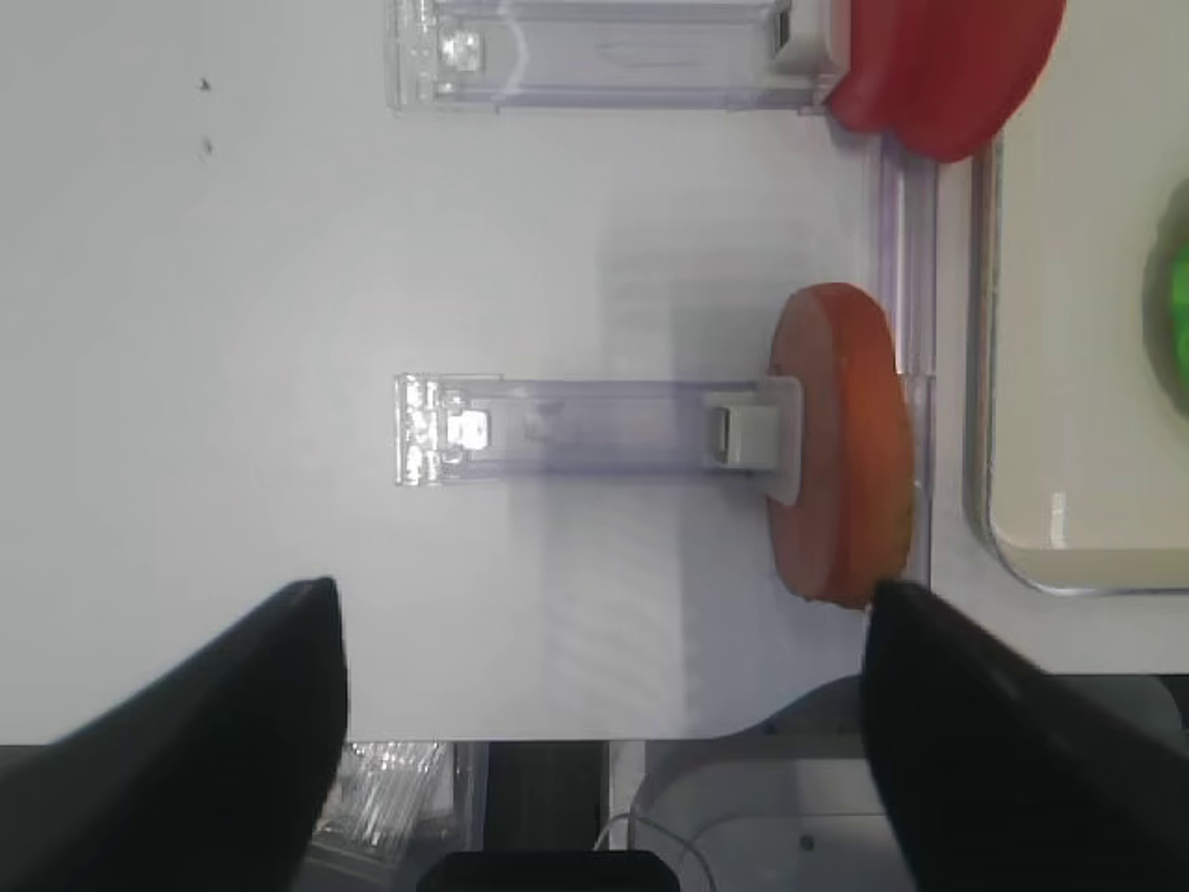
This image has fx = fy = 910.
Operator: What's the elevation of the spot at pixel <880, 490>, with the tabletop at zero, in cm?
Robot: About 9.7 cm
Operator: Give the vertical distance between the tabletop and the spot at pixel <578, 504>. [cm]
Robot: About 0.0 cm
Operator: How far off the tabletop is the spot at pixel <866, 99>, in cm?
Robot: About 5.2 cm
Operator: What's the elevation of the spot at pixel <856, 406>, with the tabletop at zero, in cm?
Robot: About 9.4 cm
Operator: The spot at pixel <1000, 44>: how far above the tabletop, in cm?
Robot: About 7.2 cm
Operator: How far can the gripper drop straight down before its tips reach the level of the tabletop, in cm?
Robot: About 20.0 cm
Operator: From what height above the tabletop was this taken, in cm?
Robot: About 31.9 cm
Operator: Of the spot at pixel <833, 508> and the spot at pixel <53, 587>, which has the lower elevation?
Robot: The spot at pixel <53, 587>
